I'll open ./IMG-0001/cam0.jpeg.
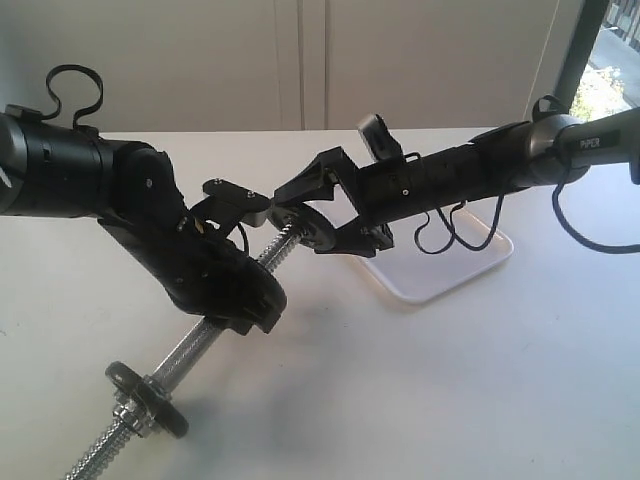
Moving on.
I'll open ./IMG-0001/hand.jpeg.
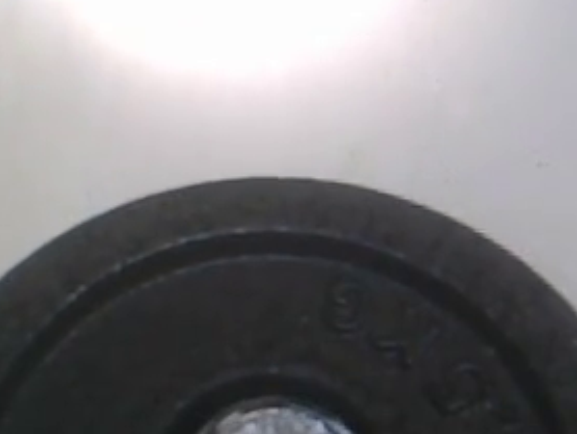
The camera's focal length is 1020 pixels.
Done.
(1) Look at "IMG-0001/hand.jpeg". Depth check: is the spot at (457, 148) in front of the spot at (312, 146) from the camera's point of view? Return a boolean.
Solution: true
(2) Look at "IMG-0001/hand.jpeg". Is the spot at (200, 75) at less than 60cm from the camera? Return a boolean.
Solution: true
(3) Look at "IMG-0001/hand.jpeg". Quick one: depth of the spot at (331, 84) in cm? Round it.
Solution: That's 29cm.
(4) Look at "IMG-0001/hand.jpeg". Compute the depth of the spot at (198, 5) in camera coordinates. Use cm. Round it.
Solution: The spot at (198, 5) sits about 38cm away.
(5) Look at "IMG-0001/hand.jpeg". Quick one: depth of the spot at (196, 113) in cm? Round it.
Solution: That's 38cm.
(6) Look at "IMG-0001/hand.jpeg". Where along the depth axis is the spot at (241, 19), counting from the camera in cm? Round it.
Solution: The camera is 34cm from the spot at (241, 19).
